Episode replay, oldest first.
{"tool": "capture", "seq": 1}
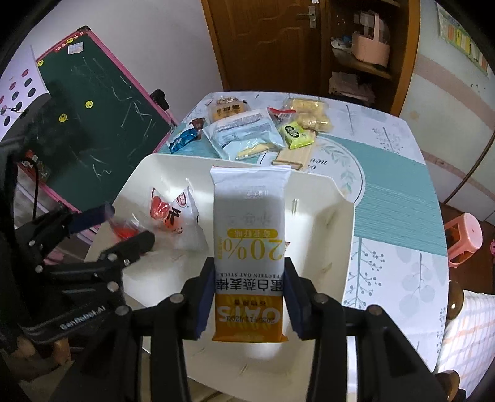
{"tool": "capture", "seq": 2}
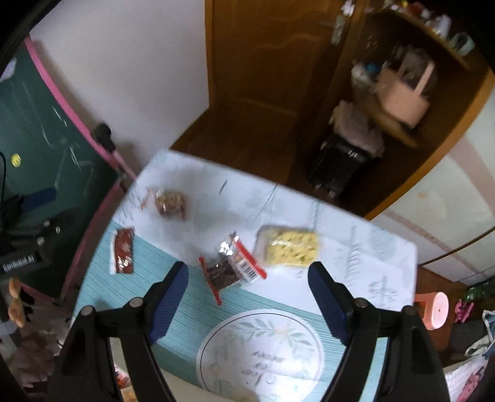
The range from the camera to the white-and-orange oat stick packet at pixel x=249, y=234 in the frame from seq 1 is 10.5 centimetres.
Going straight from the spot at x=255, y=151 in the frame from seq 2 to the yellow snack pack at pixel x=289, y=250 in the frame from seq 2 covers 113.0 centimetres.
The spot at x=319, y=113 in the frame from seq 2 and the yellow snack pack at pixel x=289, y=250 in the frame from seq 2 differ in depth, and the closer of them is the yellow snack pack at pixel x=289, y=250 in the frame from seq 2.
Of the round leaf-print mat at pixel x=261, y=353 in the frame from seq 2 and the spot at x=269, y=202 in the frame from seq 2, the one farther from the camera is the spot at x=269, y=202 in the frame from seq 2.
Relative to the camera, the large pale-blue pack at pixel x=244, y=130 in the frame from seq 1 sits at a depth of 33.4 centimetres.
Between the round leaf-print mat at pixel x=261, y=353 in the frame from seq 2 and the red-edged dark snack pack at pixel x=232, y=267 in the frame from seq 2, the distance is 14.6 centimetres.
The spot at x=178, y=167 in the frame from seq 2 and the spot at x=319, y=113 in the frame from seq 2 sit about 111.1 centimetres from each other.
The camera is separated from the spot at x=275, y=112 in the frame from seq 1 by 42.6 centimetres.
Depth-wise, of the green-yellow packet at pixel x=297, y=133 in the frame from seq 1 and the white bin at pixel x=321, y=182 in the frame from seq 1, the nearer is the white bin.
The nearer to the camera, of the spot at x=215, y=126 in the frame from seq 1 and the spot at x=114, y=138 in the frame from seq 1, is the spot at x=215, y=126 in the frame from seq 1.
